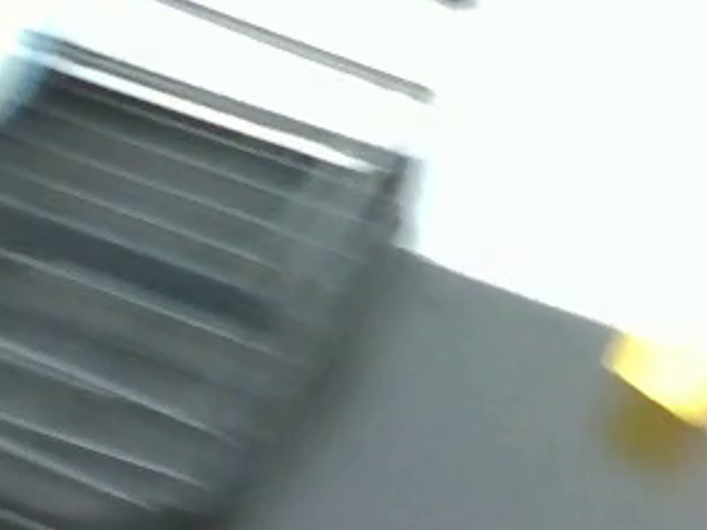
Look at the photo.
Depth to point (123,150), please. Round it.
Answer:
Close to 29 inches.
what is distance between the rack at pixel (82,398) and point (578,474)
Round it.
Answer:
Close to 8 inches.
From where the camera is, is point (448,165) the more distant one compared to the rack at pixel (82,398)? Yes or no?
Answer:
yes
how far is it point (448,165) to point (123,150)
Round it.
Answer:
The distance is about 6 inches.
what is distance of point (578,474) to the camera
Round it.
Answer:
I'd estimate 24 inches.
